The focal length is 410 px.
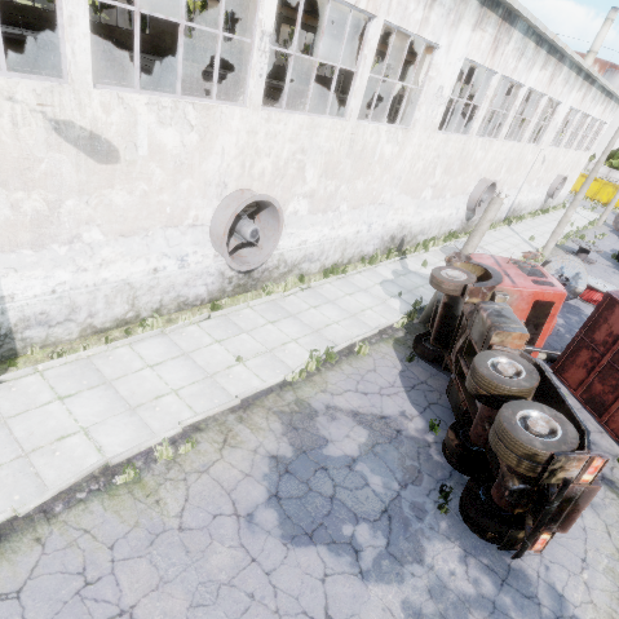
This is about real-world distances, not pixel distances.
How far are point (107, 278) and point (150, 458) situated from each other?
4.48 m

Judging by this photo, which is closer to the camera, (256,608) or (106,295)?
(256,608)

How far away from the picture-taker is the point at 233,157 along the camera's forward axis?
425 inches

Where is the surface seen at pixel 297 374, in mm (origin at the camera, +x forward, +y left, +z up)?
(10450, 306, -1681)

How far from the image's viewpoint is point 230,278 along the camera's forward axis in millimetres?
12892

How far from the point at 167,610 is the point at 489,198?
2603 cm

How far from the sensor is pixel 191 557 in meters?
6.25

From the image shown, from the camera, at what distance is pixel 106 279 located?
9.76 metres

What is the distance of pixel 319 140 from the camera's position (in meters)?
12.8

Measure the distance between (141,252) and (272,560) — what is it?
7.43 m

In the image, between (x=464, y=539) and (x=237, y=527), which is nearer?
(x=237, y=527)

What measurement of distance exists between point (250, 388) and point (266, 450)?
189 cm

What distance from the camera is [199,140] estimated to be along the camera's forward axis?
9858mm

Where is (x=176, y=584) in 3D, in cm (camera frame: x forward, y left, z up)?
(586, 201, -416)

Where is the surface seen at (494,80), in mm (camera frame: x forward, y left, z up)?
(19390, -8163, 10018)

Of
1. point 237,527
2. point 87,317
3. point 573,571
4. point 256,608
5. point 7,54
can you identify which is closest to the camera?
point 256,608

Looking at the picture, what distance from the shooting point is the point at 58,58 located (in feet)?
74.3

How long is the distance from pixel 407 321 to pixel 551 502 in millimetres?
8660

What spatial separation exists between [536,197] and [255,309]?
106 feet

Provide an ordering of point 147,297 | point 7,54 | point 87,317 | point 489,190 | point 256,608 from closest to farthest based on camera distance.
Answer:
point 256,608, point 87,317, point 147,297, point 7,54, point 489,190

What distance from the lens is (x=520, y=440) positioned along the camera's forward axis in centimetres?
662

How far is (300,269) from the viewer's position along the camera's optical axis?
50.7ft

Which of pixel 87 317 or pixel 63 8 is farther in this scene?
pixel 87 317
